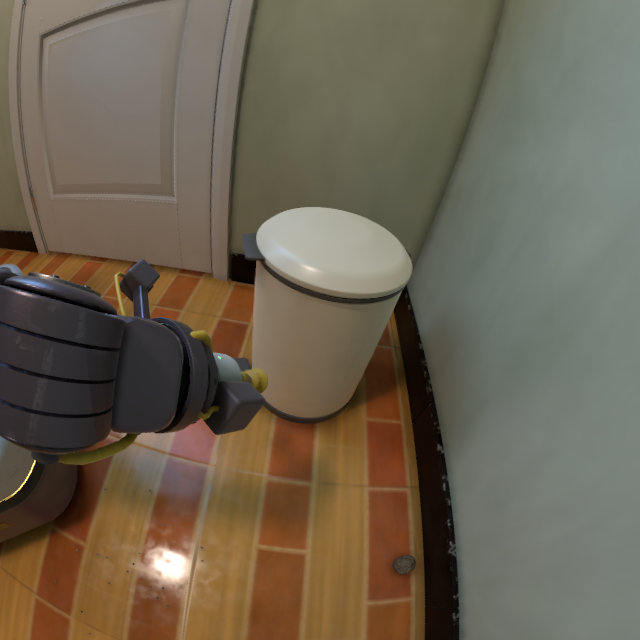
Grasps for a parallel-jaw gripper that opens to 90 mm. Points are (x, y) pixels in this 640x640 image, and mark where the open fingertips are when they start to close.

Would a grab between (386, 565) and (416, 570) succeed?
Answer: No

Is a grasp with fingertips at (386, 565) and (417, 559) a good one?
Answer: No

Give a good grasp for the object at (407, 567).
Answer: [[402, 550], [402, 579]]

